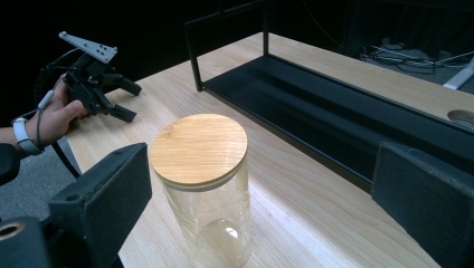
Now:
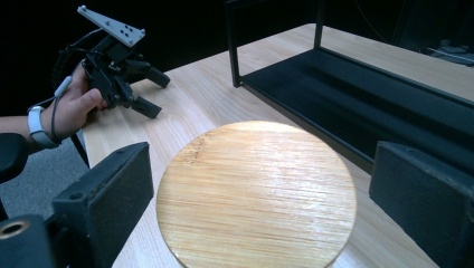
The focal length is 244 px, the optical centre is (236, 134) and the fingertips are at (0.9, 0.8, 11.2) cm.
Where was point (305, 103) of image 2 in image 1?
[256, 102]
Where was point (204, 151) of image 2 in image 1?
[173, 132]
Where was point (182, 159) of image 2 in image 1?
[157, 139]
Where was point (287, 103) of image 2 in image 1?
[242, 103]
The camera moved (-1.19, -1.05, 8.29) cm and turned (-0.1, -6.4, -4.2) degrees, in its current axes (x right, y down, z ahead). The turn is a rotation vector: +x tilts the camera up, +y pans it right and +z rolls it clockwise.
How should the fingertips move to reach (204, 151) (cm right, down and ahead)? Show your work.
Match in image 1: (173, 132)
Lens distortion: small
Without the rotation = (173, 132) rotated by (0.1, 6.4, 4.2) degrees = (202, 128)
Disparity in y = 128 − 151 = -23 px
Pixels from centre = 128 − 134 = -6 px
Depth = (focal length × move down − pixels from centre × move ahead) / disparity = (244 × (-1.05) − (-6) × 8.29) / (-23) = (-256.2 − (-49.74)) / (-23) = -206.46 / (-23) = 9.0 cm
Right of the camera = (x − centre x) × depth / focal length = (204 − 236) × 9.0 / 244 = -1.2 cm
Down from the camera = (y − centre y) × depth / focal length = (151 − 134) × 9.0 / 244 = 0.6 cm
Offset = (right, down, depth) − fingertips = (-1.2, 0.6, 9.0) − (0.9, 0.8, 11.2) = (-2.1, -0.2, -2.2) cm
Is that point where the fingertips would close? maybe
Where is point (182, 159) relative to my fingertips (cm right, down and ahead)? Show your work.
Match in image 1: (157, 139)
Lens distortion: small
Without the rotation = (157, 139) rotated by (0.1, 6.4, 4.2) degrees = (186, 134)
Disparity in y = 134 − 159 = -25 px
Pixels from centre = 134 − 134 = 0 px
Depth = (focal length × move down − pixels from centre × move ahead) / disparity = (244 × (-1.05) − 0 × 8.29) / (-25) = (-256.2 − 0) / (-25) = -256.2 / (-25) = 10.2 cm
Right of the camera = (x − centre x) × depth / focal length = (182 − 236) × 10.2 / 244 = -2.3 cm
Down from the camera = (y − centre y) × depth / focal length = (159 − 134) × 10.2 / 244 = 1.0 cm
Offset = (right, down, depth) − fingertips = (-2.3, 1.0, 10.2) − (0.9, 0.8, 11.2) = (-3.2, 0.2, -1.0) cm
Is that point where the fingertips would close? maybe
